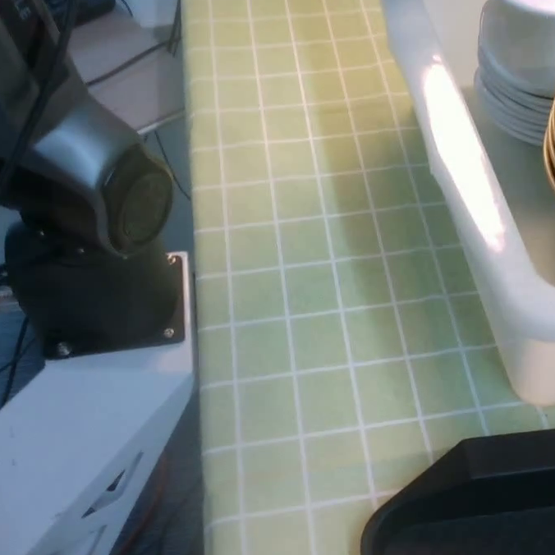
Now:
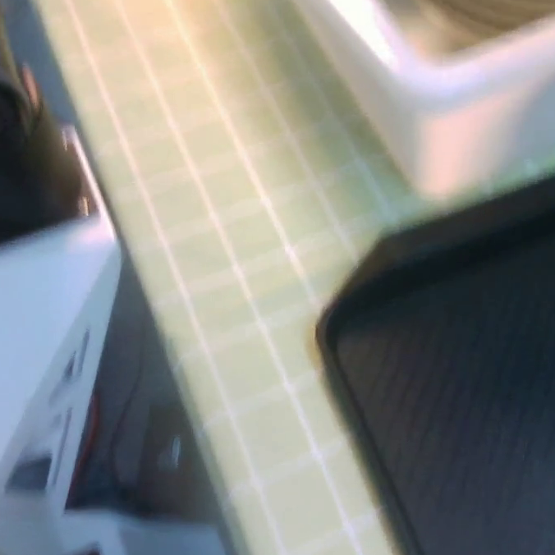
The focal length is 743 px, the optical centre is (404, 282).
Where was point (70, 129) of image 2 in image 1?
[184, 248]
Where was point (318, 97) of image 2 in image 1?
[436, 267]
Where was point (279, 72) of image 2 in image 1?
[402, 233]
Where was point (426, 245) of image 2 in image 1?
[510, 470]
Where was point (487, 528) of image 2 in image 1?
out of view
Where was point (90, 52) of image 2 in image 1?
[227, 176]
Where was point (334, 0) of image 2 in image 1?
[466, 192]
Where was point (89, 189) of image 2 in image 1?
[182, 314]
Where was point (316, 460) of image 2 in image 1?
out of view
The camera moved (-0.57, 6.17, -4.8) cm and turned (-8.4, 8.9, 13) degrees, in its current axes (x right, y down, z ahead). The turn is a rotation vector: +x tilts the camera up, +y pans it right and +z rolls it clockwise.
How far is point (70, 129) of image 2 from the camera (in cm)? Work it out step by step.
In image 1: (184, 248)
Lens distortion: small
Corrected for the turn = (184, 248) rotated by (8.4, -8.9, -13) degrees = (33, 201)
Parallax in y = 201 - 129 = 72 px
Pixels from centre = 201 - 282 = -81 px
Depth = (focal length * move down - pixels from centre * move ahead) / parallax = (743 * 6.17 - (-81) * (-4.8)) / 72 = (4584.31 - 388.8) / 72 = 4195.51 / 72 = 58.3 cm
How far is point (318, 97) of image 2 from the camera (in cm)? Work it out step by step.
In image 1: (436, 267)
Lens distortion: small
Corrected for the turn = (436, 267) rotated by (8.4, -8.9, -13) degrees = (304, 163)
Parallax in y = 163 - 97 = 66 px
Pixels from centre = 163 - 282 = -119 px
Depth = (focal length * move down - pixels from centre * move ahead) / parallax = (743 * 6.17 - (-119) * (-4.8)) / 66 = (4584.31 - 571.2) / 66 = 4013.11 / 66 = 60.8 cm
